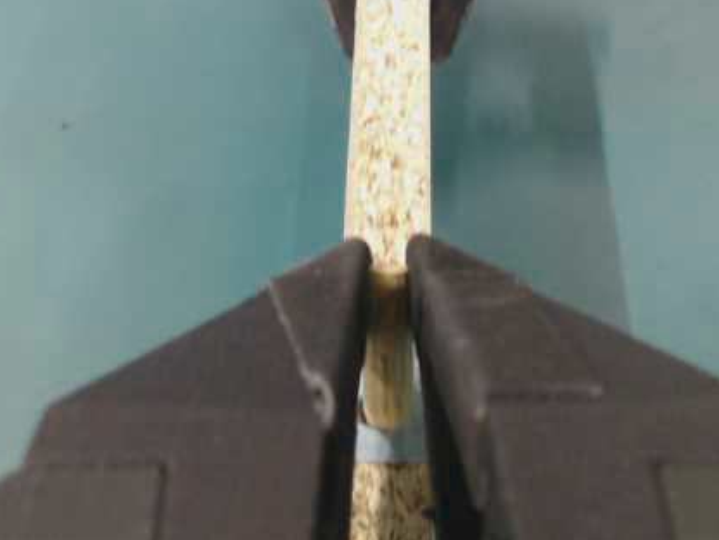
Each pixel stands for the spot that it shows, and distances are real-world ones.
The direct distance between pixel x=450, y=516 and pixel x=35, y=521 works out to 60 millimeters.
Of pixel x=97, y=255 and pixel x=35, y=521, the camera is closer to pixel x=35, y=521.
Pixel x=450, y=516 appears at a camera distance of 129 millimeters.
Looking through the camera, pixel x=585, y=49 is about 291 millimeters away.
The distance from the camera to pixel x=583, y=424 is 88 millimeters.
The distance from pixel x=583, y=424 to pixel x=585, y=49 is 219 millimeters.
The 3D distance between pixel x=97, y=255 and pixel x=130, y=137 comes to 40 millimeters.
